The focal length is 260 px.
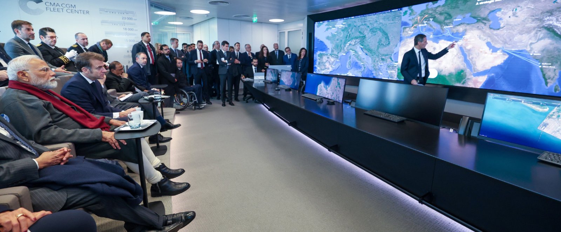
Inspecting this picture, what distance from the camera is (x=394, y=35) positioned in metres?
5.79

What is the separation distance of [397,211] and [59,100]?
9.05 ft

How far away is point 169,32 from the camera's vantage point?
7.75 meters

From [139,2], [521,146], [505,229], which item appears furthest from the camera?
[139,2]

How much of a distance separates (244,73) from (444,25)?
4.87 m

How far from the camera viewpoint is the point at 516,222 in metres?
1.30

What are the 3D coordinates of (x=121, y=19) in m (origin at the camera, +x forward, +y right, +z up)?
(6.16, -3.75, 2.26)

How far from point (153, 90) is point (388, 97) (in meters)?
3.87

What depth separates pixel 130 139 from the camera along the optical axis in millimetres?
2045

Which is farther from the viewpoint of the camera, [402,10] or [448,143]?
[402,10]

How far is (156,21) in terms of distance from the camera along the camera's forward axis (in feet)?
23.1

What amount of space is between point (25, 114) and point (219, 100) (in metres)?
5.84

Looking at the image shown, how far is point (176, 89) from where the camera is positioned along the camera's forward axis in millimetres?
5871

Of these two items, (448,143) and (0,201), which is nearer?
(0,201)

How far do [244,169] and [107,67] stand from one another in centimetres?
398

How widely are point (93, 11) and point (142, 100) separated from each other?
13.5ft

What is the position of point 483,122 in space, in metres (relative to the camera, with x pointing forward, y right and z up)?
(1.83, 1.42, -0.05)

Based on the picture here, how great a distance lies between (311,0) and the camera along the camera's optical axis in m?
6.34

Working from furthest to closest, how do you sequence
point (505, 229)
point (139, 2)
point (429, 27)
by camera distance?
point (139, 2) → point (429, 27) → point (505, 229)

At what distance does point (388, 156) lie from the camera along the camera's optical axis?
2027 millimetres

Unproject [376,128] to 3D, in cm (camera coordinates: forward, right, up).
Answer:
(219, 81, -10)

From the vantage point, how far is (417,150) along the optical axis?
1.69 meters

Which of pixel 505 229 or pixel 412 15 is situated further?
pixel 412 15
